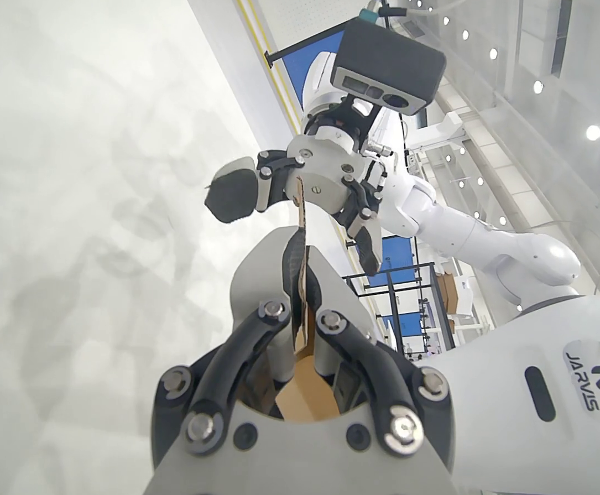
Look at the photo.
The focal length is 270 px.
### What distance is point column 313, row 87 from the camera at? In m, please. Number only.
0.29

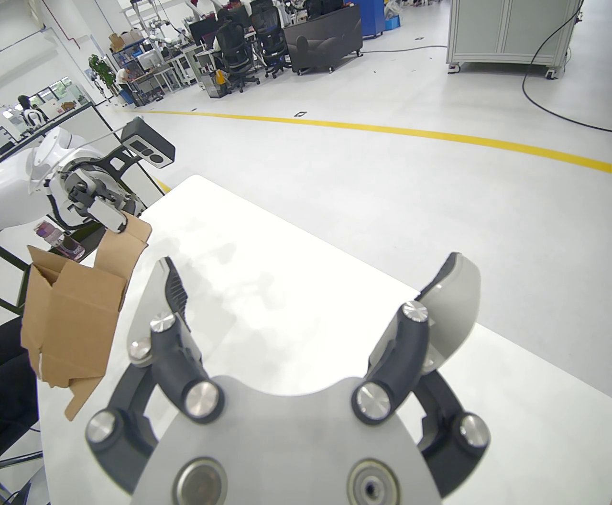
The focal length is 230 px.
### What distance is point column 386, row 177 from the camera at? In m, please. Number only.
1.45

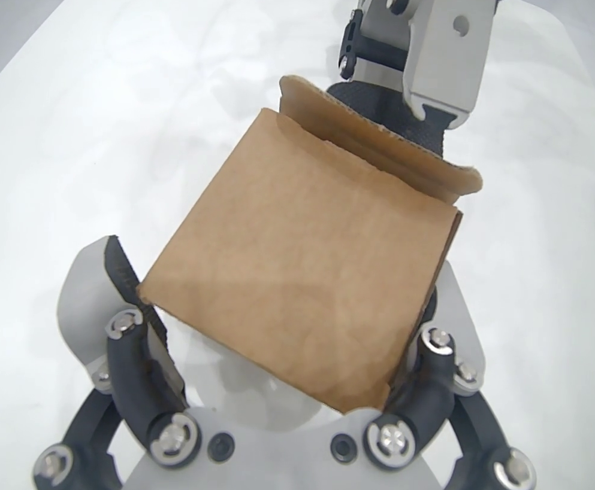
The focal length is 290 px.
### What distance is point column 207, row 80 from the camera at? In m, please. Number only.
0.23

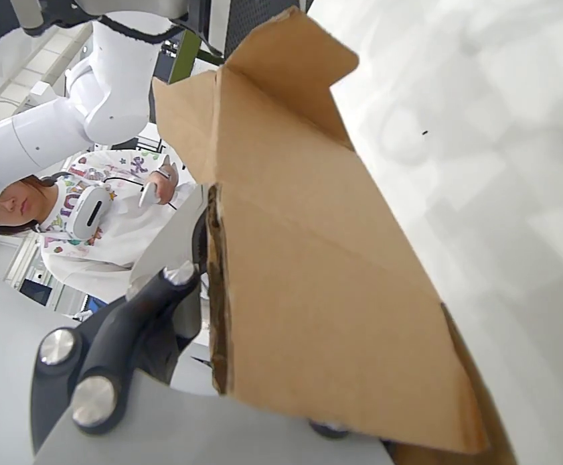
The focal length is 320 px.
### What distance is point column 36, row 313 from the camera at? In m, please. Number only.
0.39

